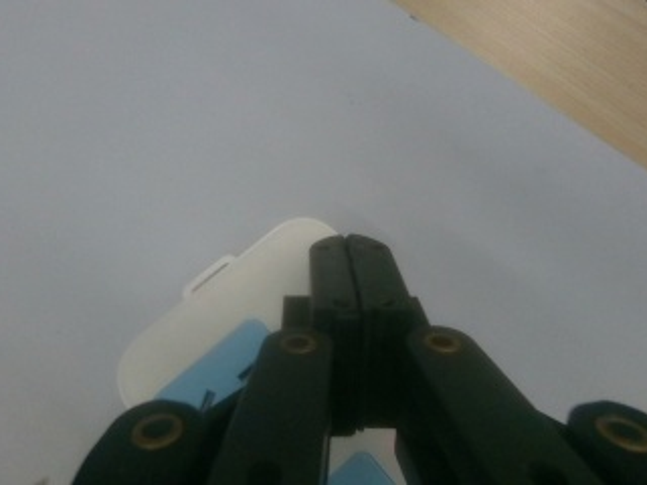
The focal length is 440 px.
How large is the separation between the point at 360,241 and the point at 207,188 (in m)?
0.069

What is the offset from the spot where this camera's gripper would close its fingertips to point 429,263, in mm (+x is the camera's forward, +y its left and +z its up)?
(42, -32, -1)

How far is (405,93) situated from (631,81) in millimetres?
119

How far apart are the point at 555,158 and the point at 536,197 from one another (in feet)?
0.060

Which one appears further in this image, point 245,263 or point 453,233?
point 453,233

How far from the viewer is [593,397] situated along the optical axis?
0.483 feet

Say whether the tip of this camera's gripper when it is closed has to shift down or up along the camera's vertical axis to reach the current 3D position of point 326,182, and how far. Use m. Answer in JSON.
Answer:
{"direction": "up", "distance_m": 0.028}

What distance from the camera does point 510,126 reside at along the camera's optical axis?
17.1cm

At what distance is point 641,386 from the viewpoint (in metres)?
0.149

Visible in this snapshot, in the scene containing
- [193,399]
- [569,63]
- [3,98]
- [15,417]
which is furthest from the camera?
[569,63]

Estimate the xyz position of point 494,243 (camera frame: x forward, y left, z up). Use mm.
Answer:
(158, -61, 0)

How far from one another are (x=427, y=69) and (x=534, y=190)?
2.46 inches

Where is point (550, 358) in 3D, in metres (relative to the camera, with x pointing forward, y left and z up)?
(0.149, -0.076, -0.039)

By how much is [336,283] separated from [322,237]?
0.027m

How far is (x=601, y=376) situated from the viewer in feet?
0.489

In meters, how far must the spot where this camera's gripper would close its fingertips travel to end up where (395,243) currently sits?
0.048

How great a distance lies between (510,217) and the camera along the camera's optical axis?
0.161 m

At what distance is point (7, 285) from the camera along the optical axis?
0.142m

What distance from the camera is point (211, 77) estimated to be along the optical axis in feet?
0.549

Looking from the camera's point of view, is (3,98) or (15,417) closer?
(15,417)

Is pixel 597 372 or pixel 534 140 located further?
pixel 534 140

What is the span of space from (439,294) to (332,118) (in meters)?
0.076

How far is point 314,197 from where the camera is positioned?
0.158 m

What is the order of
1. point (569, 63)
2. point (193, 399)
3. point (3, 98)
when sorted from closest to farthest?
point (193, 399) → point (3, 98) → point (569, 63)

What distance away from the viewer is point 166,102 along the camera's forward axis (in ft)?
0.536

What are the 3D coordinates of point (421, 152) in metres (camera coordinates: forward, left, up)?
(0.165, -0.036, 0.034)

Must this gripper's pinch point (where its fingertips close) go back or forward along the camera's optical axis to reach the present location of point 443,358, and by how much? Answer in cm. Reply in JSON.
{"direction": "back", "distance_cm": 4.4}
